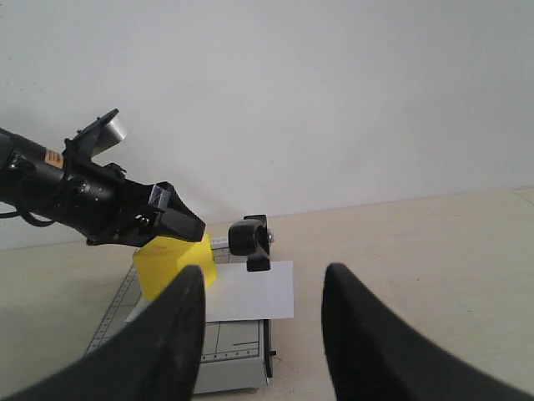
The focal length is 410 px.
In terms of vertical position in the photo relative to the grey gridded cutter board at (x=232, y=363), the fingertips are further up.
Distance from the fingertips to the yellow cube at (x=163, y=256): 33 cm.
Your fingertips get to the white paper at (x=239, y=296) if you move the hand 2 cm to the left, 21 cm down and 28 cm forward.
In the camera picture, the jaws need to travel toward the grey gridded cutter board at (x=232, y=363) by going down.
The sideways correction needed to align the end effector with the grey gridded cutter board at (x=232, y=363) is 3 cm to the left.
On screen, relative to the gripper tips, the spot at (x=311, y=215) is higher.
